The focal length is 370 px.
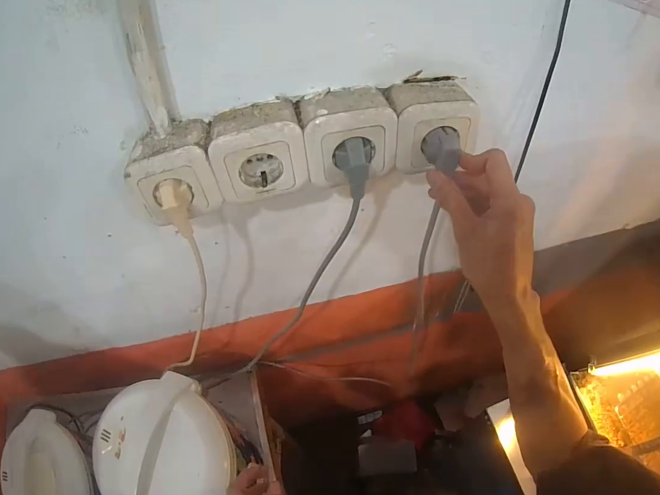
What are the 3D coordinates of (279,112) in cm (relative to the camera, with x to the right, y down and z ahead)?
(-4.5, -11.3, 29.6)

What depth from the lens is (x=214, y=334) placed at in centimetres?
62.2

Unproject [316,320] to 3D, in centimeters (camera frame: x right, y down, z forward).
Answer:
(-2.5, 13.0, 65.6)

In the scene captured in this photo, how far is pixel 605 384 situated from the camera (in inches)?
18.61

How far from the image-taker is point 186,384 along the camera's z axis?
498mm

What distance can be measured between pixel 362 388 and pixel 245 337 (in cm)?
59.6

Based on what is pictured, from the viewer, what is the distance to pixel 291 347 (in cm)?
72.7

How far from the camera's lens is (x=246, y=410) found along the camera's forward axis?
686 mm

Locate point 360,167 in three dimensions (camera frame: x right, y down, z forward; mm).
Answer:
(24, -67, 305)

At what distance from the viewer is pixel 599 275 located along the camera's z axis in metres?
0.795

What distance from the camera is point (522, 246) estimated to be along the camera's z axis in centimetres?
27.6

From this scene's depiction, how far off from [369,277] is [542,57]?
40.3 centimetres

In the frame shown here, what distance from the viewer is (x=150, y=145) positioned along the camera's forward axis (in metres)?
0.290

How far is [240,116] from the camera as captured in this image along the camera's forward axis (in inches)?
11.82

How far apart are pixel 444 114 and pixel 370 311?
1.435 feet
